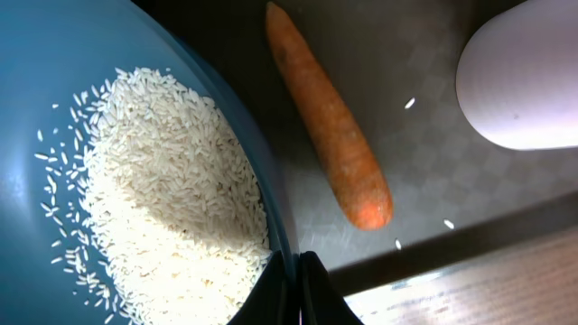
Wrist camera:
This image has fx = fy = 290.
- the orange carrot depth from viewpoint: 0.156 meters
